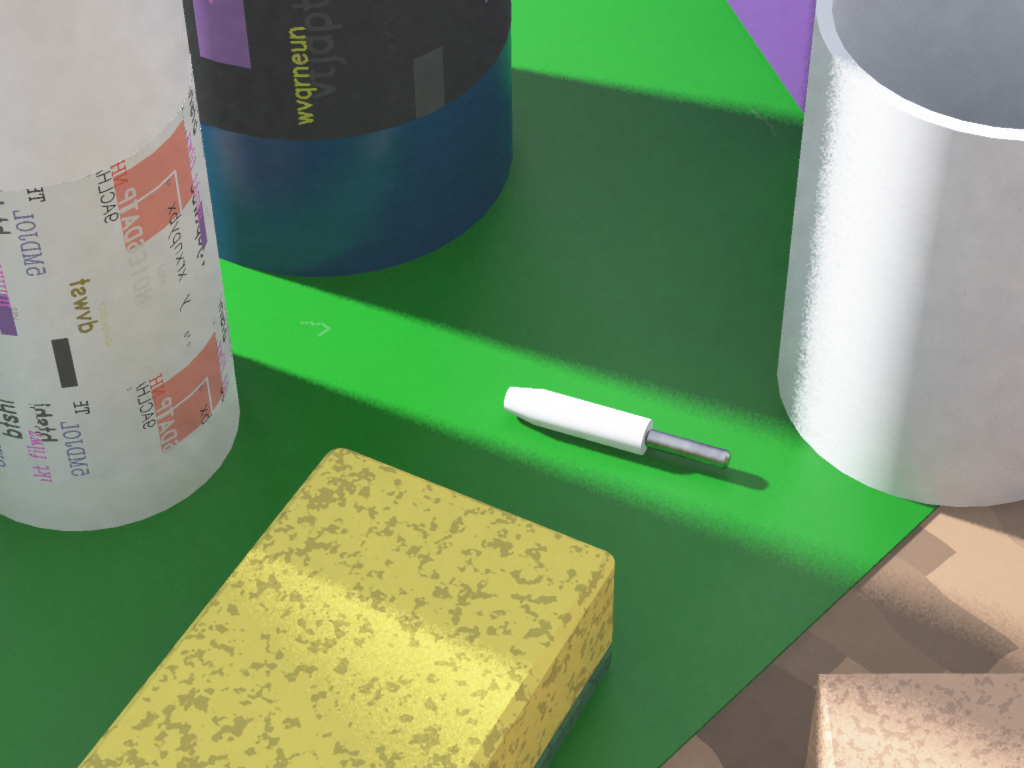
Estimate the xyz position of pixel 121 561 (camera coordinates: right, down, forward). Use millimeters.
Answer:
(-78, 36, 451)

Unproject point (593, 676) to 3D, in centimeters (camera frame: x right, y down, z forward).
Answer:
(1.5, 5.5, 42.3)

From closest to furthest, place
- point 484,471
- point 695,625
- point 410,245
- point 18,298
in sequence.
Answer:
point 18,298
point 695,625
point 484,471
point 410,245

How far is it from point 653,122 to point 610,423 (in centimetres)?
10.8

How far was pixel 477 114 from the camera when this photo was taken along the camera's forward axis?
0.50 m

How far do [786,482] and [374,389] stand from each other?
91mm

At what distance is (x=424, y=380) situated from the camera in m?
0.49

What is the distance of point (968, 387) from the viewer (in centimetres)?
43.4

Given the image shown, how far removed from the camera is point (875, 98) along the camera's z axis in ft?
1.31

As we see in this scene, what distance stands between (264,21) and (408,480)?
0.10 metres

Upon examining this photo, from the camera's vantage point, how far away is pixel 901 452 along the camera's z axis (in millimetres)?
452

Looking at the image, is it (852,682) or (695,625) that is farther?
(695,625)

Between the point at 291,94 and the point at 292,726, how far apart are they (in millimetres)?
149

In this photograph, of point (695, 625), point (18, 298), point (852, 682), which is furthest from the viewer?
point (695, 625)

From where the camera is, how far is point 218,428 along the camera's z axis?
463 millimetres

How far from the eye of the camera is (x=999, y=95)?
18.42 inches

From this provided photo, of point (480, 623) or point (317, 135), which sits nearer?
point (480, 623)

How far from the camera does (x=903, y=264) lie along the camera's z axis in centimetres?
41.8

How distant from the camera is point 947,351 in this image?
0.43 meters

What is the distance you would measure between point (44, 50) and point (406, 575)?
112mm

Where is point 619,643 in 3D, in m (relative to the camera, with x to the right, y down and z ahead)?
(0.021, 0.050, 0.435)

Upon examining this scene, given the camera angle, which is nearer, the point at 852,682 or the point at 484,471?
the point at 852,682

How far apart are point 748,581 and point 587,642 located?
49 mm
